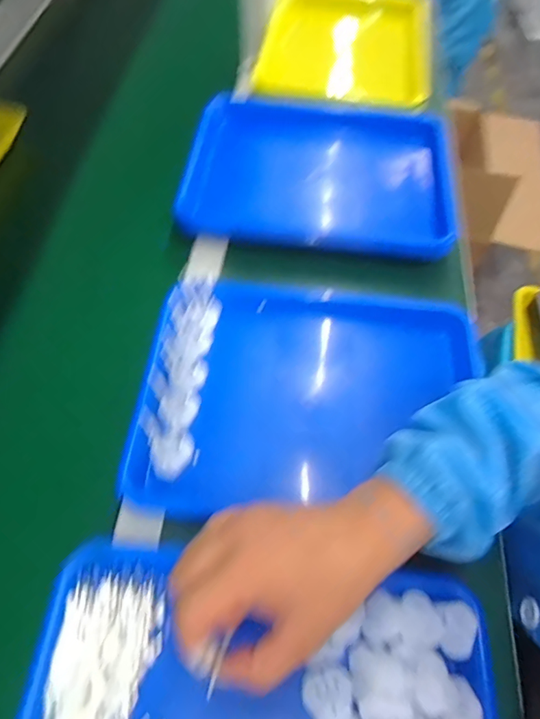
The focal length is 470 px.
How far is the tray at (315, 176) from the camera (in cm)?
61.1
